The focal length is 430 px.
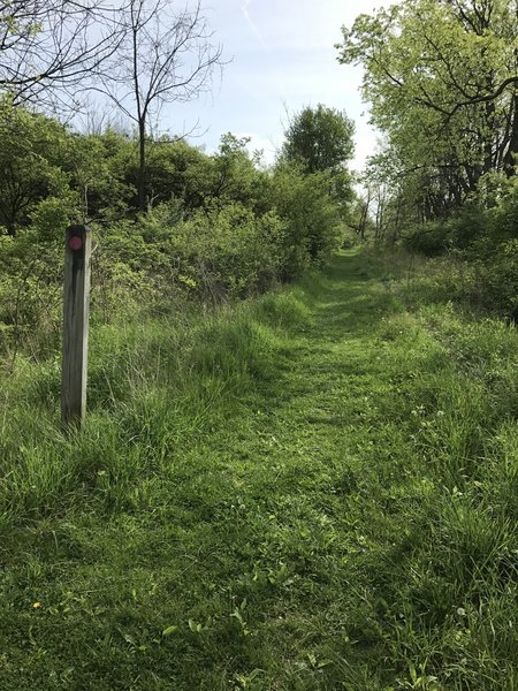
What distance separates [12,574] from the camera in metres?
2.37

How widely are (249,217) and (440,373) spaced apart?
30.3ft

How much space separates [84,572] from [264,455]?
66.3 inches

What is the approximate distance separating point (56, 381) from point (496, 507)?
12.6ft

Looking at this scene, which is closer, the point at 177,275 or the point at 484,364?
the point at 484,364

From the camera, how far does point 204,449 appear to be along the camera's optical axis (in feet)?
12.1

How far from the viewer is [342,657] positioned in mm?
1951

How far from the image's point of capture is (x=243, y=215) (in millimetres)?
13875

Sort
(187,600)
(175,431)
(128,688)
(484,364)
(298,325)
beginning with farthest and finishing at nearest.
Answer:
(298,325), (484,364), (175,431), (187,600), (128,688)

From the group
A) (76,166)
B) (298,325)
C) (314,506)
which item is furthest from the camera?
(76,166)

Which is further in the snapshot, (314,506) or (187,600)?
(314,506)

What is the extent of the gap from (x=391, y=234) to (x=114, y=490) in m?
34.3

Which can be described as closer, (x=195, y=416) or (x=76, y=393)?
(x=76, y=393)

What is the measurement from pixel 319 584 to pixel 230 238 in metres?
9.59

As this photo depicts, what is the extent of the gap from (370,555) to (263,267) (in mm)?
9413

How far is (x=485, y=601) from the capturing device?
2.14m

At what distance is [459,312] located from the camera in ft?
28.1

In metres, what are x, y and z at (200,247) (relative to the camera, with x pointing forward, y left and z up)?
(10.36, 1.39, 2.35)

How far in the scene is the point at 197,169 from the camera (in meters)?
18.4

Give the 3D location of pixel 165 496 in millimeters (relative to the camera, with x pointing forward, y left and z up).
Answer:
(3100, 671, -1083)

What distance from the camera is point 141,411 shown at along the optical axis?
3.74m

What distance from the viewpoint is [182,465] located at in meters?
3.44

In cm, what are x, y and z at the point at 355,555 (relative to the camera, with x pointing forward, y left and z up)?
(254, -56, -123)
